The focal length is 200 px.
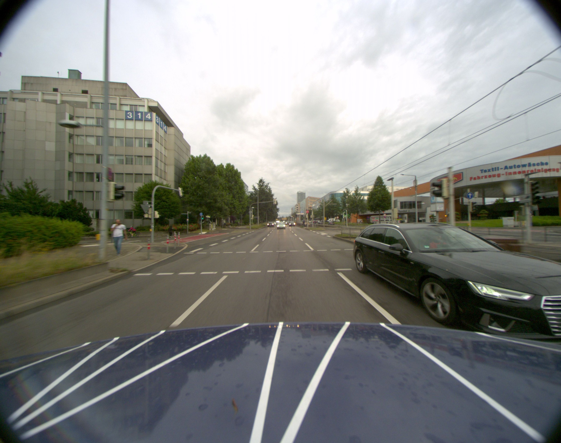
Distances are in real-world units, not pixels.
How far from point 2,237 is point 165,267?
7.85 meters

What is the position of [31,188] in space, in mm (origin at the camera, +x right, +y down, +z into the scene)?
(-37792, -5362, 29715)

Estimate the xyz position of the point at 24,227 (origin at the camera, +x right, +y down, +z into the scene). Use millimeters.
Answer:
(-12722, 174, 9756)

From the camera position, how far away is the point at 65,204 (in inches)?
1167

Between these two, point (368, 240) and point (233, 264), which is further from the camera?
point (233, 264)

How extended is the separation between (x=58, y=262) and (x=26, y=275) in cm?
101

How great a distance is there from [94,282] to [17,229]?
8.03 meters

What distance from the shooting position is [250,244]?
47.9 feet

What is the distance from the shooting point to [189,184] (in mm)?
41056

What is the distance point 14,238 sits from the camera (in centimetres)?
921

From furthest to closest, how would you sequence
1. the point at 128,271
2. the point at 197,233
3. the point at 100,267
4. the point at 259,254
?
1. the point at 197,233
2. the point at 259,254
3. the point at 128,271
4. the point at 100,267

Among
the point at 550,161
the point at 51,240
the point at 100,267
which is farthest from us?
the point at 550,161

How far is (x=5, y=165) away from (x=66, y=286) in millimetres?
51810

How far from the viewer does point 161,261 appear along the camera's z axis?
897 centimetres

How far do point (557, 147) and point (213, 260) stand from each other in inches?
3202

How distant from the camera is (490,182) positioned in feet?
173

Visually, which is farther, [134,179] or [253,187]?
[253,187]

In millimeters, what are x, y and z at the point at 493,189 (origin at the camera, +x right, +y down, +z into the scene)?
(69456, -11169, 64658)

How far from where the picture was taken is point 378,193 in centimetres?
5284

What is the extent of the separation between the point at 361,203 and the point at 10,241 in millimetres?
69024

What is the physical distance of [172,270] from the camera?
24.3 ft

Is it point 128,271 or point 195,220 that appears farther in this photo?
point 195,220

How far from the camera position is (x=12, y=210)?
27651 mm
